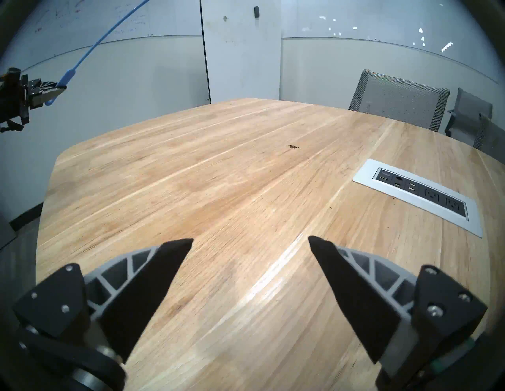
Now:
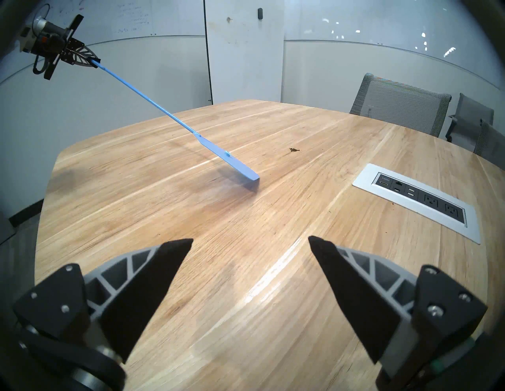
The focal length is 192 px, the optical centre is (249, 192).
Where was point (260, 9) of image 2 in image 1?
[256, 7]
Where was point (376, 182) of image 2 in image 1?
[376, 177]
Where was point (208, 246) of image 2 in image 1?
[209, 244]
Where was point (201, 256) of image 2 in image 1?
[202, 254]
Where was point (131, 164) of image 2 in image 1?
[130, 164]
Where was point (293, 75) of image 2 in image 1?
[290, 73]
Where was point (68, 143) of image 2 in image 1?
[67, 146]
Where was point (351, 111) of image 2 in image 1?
[350, 107]
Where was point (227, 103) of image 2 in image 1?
[225, 102]
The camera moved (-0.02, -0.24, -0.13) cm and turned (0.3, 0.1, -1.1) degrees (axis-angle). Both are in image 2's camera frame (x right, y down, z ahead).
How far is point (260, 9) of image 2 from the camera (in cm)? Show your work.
Same point in image 1: (256, 7)
Lens distortion: too large to triangulate
Estimated depth ≈ 180.6 cm
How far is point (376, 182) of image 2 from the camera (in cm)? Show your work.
Same point in image 1: (376, 177)
Lens distortion: too large to triangulate
Estimated depth ≈ 34.8 cm
